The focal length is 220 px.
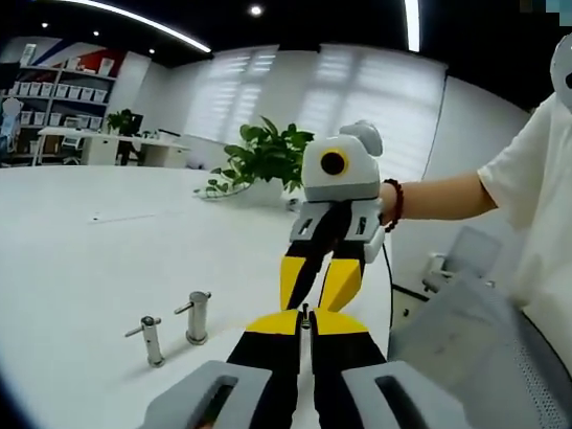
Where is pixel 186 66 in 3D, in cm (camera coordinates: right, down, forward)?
(-239.8, -342.5, 393.3)

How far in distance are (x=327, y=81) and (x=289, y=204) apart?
223.6cm

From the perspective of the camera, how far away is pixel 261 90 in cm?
290.6

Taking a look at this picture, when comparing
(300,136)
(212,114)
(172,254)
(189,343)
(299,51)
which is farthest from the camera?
(212,114)

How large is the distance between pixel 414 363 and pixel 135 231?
1.805 ft

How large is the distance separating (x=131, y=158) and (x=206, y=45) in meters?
2.543

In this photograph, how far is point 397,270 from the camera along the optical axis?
2108 millimetres

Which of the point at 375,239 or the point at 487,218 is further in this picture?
the point at 487,218

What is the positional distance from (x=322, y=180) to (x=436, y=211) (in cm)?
20.0

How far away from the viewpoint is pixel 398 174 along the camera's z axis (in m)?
2.088

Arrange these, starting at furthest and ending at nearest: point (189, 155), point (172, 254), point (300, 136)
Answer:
1. point (189, 155)
2. point (300, 136)
3. point (172, 254)

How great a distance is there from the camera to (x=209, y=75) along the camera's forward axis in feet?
11.527

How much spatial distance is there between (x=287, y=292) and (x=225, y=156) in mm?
3371

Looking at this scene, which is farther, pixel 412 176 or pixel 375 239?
pixel 412 176

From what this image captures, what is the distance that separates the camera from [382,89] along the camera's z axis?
2.093 metres

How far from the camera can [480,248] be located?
1399 mm

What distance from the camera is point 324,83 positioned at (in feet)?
7.986

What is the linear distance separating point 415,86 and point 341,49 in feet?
3.701

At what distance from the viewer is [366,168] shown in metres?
0.195

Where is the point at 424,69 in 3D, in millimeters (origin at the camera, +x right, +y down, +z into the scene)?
(1592, -1728, 1808)

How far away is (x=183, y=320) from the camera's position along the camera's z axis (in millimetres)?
234

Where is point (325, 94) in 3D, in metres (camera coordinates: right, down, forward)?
(0.474, -1.497, 2.439)

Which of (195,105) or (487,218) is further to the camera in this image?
(195,105)
